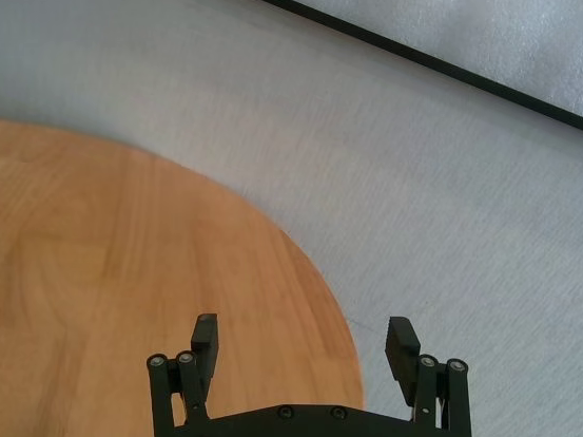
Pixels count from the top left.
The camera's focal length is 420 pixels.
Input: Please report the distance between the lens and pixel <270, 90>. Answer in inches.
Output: 20.2 in.
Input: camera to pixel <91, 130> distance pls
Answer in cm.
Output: 59.6 cm.
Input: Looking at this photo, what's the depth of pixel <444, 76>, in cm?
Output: 46.2 cm.
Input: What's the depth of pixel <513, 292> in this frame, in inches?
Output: 21.3 in.
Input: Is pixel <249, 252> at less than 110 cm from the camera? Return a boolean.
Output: True
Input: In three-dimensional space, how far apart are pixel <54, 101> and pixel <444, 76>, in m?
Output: 0.533 m.
